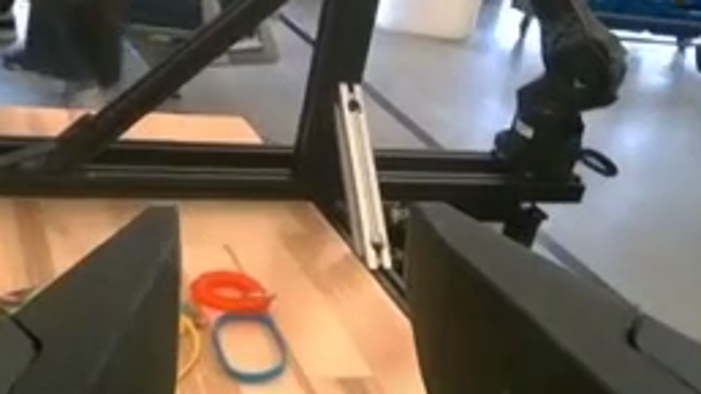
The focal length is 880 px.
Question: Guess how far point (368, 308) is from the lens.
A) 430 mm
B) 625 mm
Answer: B

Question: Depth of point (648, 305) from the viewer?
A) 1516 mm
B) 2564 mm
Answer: B

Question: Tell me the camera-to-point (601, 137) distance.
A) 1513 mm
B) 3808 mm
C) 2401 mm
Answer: B

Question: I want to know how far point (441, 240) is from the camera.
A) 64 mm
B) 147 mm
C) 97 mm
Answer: C

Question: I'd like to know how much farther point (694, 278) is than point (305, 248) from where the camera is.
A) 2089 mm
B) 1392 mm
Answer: A

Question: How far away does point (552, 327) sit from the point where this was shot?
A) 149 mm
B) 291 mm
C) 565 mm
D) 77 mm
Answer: D

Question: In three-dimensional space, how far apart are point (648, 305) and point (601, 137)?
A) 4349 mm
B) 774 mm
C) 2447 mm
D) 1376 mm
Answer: D

